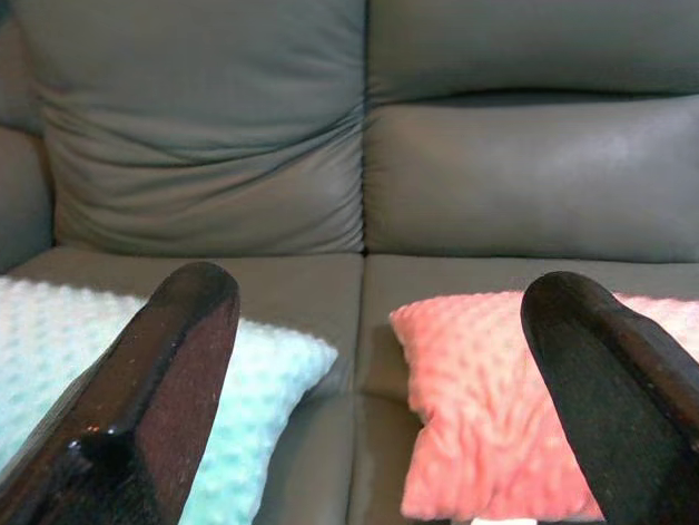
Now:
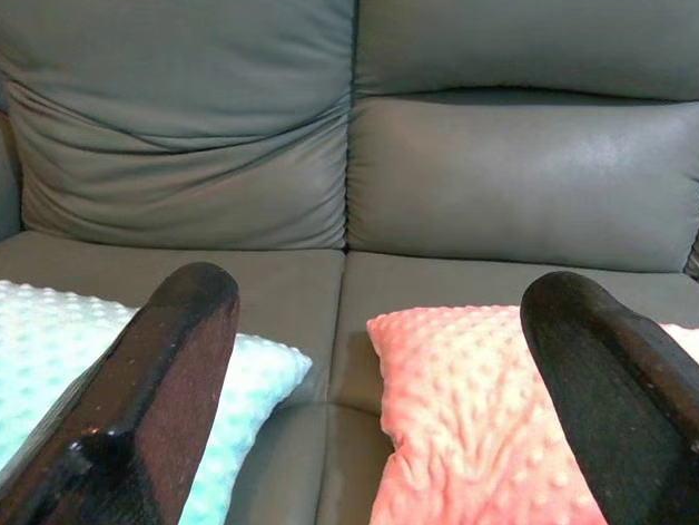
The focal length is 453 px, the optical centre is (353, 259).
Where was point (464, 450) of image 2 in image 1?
[494, 420]
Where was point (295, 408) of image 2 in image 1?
[323, 399]
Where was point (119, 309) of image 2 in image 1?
hidden
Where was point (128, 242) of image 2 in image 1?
[155, 252]
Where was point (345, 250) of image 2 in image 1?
[364, 253]
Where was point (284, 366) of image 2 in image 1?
[312, 352]
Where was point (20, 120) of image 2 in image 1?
[55, 141]
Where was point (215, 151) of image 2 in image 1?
[236, 161]
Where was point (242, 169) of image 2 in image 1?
[262, 178]
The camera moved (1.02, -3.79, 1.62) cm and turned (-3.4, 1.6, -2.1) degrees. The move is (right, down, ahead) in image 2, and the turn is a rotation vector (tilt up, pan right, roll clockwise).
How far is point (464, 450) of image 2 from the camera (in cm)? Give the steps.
Match in image 1: (494, 420)
Lens distortion: small
Corrected for the turn = (494, 420) rotated by (3.4, -1.6, 2.1) degrees = (472, 394)
Parallax in y = 394 - 450 = -56 px
Pixels from centre = 394 - 259 = 135 px
Depth = (focal length * move down - pixels from centre * move ahead) / parallax = (453 * (-3.79) - 135 * 1.62) / (-56) = (-1716.87 - 218.7) / (-56) = -1935.57 / (-56) = 34.6 cm
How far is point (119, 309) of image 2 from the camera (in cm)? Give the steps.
Match in image 1: hidden, so can't triangulate
Depth: about 44.2 cm
